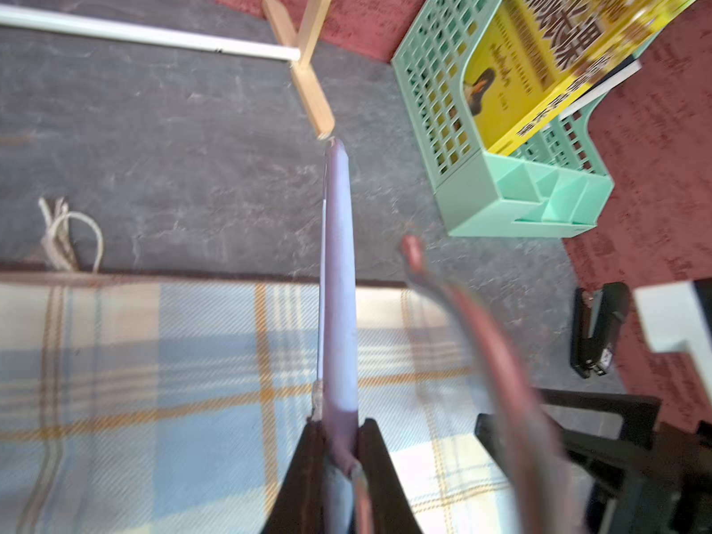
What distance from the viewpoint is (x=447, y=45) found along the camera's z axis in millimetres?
425

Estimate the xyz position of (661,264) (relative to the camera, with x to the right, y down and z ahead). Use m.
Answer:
(0.483, -0.005, 0.503)

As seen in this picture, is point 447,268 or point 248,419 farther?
point 447,268

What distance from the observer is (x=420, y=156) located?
18.37 inches

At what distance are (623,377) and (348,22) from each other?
2.360 ft

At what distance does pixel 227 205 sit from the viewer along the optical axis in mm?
293

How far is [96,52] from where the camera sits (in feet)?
0.93

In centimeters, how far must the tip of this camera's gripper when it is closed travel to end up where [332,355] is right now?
2.3

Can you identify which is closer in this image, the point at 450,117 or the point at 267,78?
the point at 267,78

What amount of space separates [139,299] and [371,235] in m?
0.24

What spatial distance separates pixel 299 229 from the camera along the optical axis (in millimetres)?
322

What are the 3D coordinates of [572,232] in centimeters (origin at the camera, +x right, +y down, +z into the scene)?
(38.2, -5.8, 55.4)

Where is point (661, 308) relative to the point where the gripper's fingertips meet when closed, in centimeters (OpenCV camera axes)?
(15.2, -3.1, 5.8)

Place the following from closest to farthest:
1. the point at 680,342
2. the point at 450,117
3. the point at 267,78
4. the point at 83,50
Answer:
the point at 680,342
the point at 83,50
the point at 267,78
the point at 450,117

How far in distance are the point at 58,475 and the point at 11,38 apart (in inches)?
13.62

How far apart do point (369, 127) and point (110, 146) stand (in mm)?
313

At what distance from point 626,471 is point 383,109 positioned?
1.511ft

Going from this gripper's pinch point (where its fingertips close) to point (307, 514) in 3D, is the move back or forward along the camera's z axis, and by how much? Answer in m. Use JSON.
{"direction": "back", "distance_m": 0.034}

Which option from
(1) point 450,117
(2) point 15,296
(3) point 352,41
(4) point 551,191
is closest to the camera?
(2) point 15,296

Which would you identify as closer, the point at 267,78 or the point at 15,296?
the point at 15,296

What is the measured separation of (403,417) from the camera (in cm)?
28.0

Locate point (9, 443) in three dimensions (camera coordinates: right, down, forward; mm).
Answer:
(-199, 94, 161)

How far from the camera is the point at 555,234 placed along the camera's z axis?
0.55 meters

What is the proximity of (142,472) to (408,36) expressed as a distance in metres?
0.60

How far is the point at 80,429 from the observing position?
0.578 ft

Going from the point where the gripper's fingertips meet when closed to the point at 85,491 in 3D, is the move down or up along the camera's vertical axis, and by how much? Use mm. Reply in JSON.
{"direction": "down", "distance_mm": 74}

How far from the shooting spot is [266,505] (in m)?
0.21
